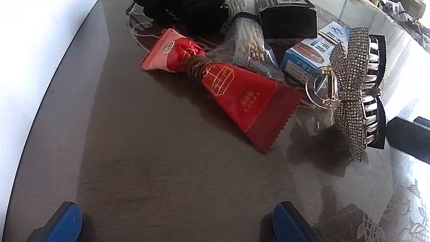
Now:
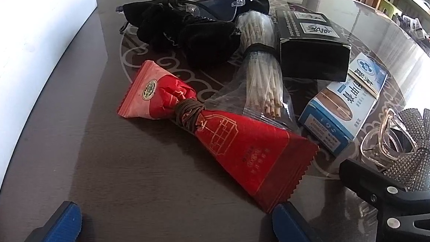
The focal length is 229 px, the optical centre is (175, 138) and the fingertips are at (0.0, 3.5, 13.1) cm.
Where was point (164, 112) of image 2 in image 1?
[178, 64]
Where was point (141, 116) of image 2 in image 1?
[159, 68]
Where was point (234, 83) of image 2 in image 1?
[225, 41]
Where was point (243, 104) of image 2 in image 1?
[233, 51]
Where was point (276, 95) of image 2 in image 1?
[259, 44]
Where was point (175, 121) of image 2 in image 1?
[186, 71]
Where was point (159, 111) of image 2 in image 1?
[174, 63]
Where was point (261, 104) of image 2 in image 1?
[247, 50]
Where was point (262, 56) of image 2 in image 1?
[245, 19]
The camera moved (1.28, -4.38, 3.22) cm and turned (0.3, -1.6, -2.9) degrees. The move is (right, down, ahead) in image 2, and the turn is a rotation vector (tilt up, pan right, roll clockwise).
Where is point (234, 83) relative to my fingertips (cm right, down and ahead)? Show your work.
In image 1: (225, 41)
Lens distortion: too large to triangulate
Depth by eye ≈ 16.2 cm
Right of the camera ≈ 4.3 cm
Down from the camera ≈ -4.1 cm
Offset = (right, down, depth) − fingertips = (4.3, -4.1, 16.2) − (0.0, 3.5, 13.1) = (4.3, -7.6, 3.1) cm
Would the fingertips close on that exact spot? no
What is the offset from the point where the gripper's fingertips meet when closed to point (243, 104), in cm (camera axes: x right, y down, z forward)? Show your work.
In image 1: (233, 51)
Lens distortion: too large to triangulate
Depth by eye ≈ 13.5 cm
Right of the camera ≈ 4.2 cm
Down from the camera ≈ -2.1 cm
Offset = (right, down, depth) − fingertips = (4.2, -2.1, 13.5) − (0.0, 3.5, 13.1) = (4.2, -5.6, 0.4) cm
Would the fingertips close on that exact spot? no
